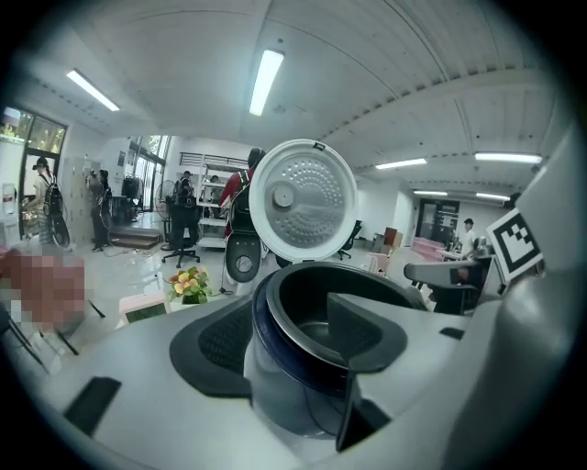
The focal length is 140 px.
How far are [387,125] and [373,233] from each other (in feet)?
12.996

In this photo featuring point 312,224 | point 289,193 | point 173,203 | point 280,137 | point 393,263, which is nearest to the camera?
point 289,193

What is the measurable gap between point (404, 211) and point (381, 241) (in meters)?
1.653

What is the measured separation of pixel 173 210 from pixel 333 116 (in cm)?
310.6

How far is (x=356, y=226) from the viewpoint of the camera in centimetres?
331.6

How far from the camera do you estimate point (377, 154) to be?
10.000 ft

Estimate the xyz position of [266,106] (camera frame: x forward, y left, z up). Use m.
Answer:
(1.931, 0.442, 2.170)

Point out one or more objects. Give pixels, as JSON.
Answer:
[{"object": "pot", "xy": [315, 321]}]

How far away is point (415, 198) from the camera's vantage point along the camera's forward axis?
177.54 inches

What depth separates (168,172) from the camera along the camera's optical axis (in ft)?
10.553

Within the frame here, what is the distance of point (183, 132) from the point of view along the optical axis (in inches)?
92.91

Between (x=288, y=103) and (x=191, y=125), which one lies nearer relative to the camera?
(x=288, y=103)

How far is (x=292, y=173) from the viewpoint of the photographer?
27.2 cm

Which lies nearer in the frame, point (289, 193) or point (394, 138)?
point (289, 193)

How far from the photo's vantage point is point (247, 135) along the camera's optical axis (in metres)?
2.942

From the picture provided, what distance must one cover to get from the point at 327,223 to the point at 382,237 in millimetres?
5162

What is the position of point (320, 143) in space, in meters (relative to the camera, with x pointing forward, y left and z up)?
(0.272, -0.064, 0.190)

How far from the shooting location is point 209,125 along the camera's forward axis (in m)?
2.362
